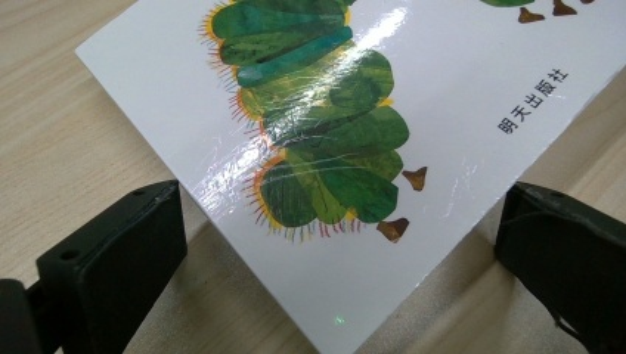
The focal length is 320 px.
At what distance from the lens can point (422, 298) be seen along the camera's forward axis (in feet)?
0.302

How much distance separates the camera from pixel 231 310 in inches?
3.59

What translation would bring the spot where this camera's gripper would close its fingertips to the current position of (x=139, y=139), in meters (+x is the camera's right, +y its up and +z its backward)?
(-0.071, 0.021, 0.000)

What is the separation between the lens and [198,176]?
81 mm

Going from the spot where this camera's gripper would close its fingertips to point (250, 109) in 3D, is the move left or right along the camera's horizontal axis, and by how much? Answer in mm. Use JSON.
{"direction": "left", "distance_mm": 26}

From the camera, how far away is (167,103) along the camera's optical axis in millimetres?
88

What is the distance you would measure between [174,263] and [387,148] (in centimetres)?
6.1

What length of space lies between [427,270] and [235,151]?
0.177ft

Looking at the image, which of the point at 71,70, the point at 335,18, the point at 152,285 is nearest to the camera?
the point at 152,285

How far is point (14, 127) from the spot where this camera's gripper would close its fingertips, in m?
0.122

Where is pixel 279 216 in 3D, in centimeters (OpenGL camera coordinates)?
(-0.8, -0.9, -7.6)

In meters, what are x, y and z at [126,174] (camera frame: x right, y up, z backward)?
(-0.063, 0.001, -0.108)

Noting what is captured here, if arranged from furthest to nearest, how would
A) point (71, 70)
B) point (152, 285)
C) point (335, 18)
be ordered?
1. point (71, 70)
2. point (335, 18)
3. point (152, 285)

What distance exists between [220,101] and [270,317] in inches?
2.45

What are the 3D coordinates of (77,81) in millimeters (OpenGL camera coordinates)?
(-92, 38, -125)

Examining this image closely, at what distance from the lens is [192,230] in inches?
3.95

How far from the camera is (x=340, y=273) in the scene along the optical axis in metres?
0.071

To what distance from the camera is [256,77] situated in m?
0.088

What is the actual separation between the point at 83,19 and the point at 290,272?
0.483 feet

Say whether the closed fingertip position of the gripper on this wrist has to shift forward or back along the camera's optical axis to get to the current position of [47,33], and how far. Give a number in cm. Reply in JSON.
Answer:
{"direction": "forward", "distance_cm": 2.2}

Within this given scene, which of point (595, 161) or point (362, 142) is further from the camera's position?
point (595, 161)

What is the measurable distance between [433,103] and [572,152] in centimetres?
6.6

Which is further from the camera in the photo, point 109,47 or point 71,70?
point 71,70

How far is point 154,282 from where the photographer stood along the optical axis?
0.071m

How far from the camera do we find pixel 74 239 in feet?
0.188

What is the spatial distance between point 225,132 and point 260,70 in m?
0.020
